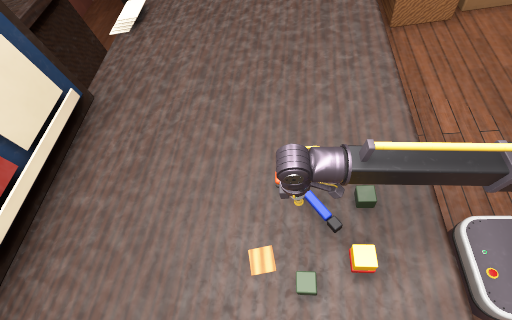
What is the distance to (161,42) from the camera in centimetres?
142.6

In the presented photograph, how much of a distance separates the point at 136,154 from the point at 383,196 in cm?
88.0

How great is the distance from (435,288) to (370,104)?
59.0 cm

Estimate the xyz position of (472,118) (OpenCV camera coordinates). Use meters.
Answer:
(1.600, -0.307, 2.006)

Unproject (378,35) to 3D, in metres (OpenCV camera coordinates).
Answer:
(0.511, -0.519, 1.131)

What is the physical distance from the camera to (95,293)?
2.609 feet

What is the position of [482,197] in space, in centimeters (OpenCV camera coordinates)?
(142.7, 23.6, 171.0)

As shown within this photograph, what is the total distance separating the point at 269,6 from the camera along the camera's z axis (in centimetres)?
140.4

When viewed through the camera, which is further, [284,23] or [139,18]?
[139,18]

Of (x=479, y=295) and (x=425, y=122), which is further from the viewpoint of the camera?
(x=425, y=122)

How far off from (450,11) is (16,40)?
3.201 meters

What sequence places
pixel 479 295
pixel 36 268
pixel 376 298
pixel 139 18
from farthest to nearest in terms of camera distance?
pixel 139 18 > pixel 479 295 > pixel 36 268 > pixel 376 298

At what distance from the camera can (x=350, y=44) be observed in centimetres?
113.6

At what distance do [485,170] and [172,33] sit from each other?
4.803 ft

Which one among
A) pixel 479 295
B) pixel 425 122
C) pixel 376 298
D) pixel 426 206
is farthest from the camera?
pixel 425 122

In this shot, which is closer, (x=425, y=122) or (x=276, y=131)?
(x=276, y=131)

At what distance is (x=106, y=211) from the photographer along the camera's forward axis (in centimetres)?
93.8

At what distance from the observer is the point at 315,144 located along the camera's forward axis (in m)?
0.914

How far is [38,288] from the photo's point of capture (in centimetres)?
83.8

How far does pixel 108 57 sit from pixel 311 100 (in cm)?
113.4

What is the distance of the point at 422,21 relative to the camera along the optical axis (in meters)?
2.601

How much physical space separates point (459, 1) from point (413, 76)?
1.062m

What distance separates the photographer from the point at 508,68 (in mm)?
2172
